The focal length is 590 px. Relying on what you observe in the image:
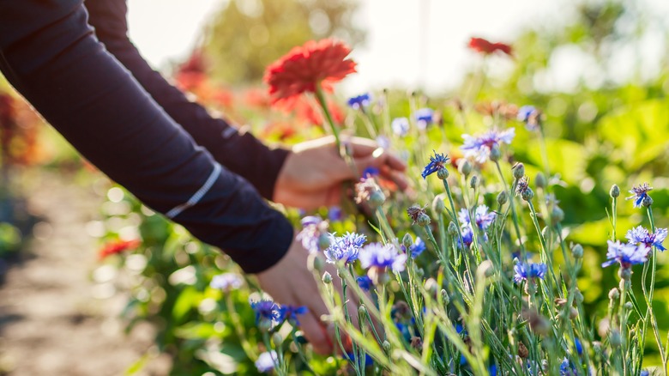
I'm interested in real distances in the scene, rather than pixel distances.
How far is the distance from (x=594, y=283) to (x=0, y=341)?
287 centimetres

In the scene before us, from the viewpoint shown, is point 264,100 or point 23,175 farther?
point 23,175

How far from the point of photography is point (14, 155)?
7055 millimetres

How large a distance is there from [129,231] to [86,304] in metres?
0.90

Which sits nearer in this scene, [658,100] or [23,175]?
[658,100]

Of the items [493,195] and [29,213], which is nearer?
[493,195]

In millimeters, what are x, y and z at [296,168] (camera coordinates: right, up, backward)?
(-90, 46, -1383)

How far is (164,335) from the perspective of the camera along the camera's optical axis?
7.61 ft

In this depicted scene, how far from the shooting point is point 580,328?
70 centimetres

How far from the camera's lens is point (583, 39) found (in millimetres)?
4188

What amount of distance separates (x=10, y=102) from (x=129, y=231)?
519 cm

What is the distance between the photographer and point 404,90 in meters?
3.97

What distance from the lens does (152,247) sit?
9.08ft

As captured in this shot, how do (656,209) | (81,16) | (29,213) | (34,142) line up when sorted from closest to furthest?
(81,16), (656,209), (29,213), (34,142)

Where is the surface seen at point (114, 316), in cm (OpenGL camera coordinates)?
(-121, -70, -321)

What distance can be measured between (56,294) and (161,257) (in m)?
1.50

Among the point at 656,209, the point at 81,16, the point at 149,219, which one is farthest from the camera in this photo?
the point at 149,219

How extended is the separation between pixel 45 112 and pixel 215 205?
310 millimetres

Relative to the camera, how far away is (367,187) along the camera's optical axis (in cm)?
87

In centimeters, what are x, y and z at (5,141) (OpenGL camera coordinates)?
(-376, 53, -671)

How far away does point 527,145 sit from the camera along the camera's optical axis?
2.06 metres

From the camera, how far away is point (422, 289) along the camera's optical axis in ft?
2.02

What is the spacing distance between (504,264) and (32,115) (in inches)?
308
